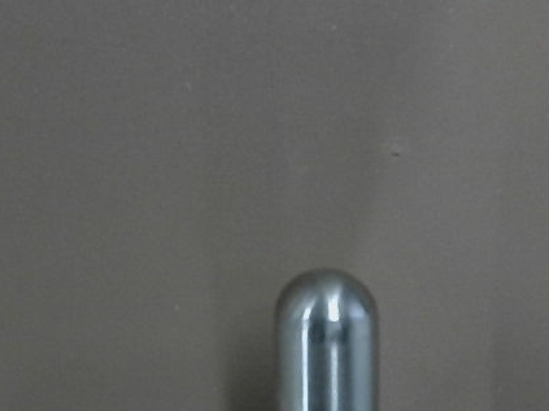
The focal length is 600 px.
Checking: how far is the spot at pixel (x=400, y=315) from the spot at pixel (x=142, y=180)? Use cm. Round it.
About 10 cm
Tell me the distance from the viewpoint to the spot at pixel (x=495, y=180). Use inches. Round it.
About 8 in
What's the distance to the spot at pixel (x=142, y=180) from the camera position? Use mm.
About 205 mm
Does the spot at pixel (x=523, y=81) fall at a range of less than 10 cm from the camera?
No
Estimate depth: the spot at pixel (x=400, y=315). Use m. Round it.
About 0.22 m
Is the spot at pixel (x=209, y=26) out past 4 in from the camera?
Yes
